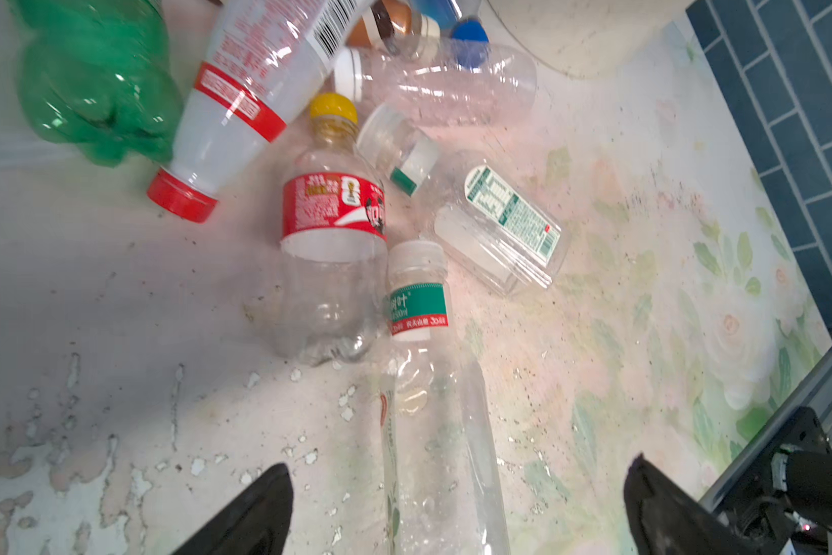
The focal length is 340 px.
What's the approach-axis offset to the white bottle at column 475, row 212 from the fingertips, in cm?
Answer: 15.8 cm forward.
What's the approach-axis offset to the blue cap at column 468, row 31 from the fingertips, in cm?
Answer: 28.0 cm forward.
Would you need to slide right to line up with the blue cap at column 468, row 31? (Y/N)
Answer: Y
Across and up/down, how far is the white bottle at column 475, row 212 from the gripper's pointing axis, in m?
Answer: Move the gripper 0.015 m right and 0.023 m up.
